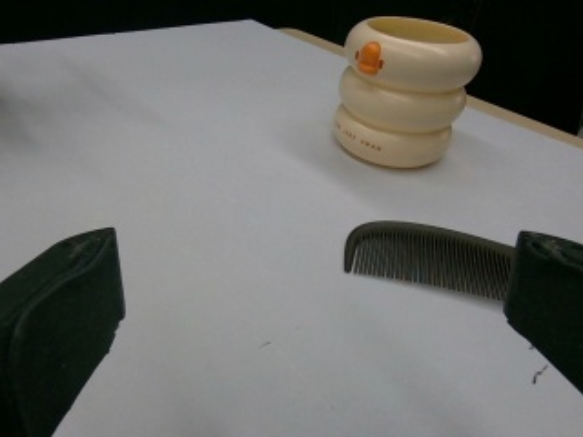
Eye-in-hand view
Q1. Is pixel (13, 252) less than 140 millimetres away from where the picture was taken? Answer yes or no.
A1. no

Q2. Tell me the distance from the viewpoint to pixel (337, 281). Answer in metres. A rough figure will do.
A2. approx. 0.23 metres

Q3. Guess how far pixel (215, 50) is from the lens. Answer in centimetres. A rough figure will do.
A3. approx. 54 centimetres

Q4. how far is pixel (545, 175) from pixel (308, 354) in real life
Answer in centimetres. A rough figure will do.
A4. approx. 28 centimetres

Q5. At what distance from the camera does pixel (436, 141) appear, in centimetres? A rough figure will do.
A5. approx. 32 centimetres

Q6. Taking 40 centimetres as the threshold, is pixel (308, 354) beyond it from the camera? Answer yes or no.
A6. no

